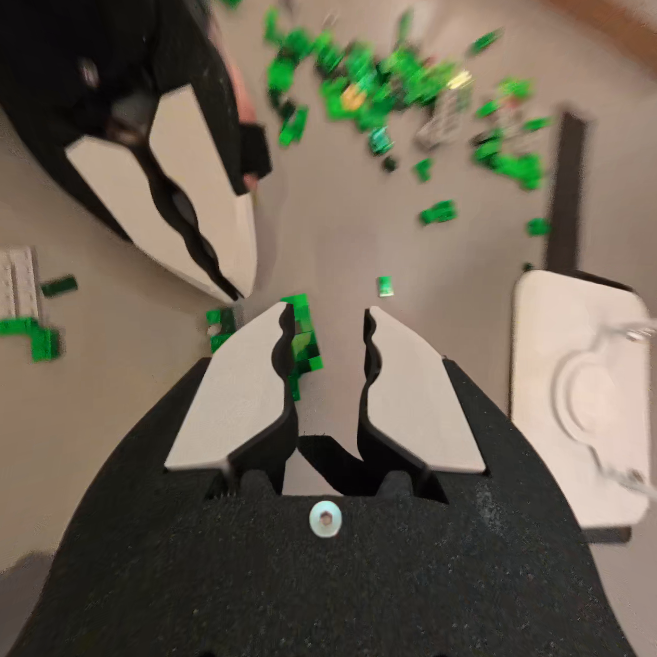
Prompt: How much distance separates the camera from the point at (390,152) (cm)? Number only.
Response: 23

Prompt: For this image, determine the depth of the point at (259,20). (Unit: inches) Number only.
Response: 8

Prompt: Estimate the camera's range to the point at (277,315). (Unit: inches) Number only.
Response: 5

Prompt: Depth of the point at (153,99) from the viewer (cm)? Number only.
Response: 12

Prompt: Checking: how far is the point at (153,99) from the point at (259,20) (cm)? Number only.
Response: 16

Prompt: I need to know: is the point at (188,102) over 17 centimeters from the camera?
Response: no

